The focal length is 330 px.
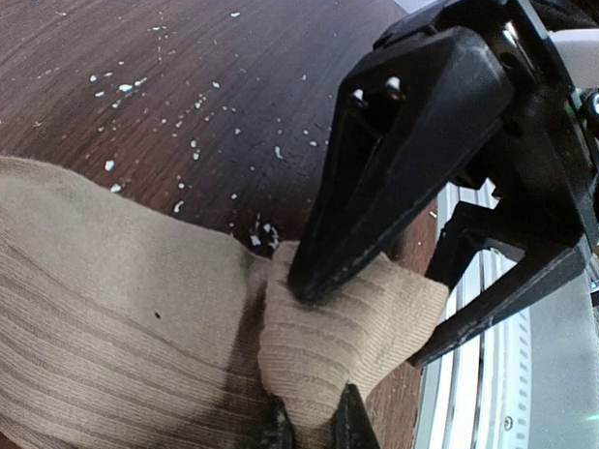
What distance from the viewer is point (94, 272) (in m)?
0.079

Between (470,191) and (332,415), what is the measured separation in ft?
0.759

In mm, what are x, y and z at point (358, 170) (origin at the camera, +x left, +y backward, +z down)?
(-19, -103, -17)

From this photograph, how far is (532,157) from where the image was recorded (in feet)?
0.253

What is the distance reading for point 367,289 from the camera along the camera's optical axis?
3.64 inches

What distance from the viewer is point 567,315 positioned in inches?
11.81

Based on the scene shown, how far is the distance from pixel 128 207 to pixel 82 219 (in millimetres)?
17

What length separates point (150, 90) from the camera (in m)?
0.123

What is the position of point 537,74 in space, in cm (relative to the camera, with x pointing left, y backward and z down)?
(-6.4, -6.6, -4.2)

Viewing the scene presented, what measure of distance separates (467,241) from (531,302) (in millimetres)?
43

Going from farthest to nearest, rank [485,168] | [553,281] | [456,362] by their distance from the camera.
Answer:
[456,362], [485,168], [553,281]

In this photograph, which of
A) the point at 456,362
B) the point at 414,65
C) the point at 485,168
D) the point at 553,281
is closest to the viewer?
the point at 414,65

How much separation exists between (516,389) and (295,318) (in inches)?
7.98

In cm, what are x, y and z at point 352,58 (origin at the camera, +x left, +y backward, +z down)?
(-4.1, -23.1, -13.0)

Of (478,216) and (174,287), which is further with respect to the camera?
(478,216)

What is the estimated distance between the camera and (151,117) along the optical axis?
0.118m

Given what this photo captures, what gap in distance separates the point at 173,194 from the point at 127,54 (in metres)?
0.077

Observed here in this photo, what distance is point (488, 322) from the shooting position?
0.312 feet

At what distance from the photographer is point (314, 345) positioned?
0.082m

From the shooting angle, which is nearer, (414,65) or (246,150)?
(414,65)

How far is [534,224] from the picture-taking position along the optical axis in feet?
0.326

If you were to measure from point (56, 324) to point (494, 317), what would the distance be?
132 mm

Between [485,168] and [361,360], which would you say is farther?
[485,168]
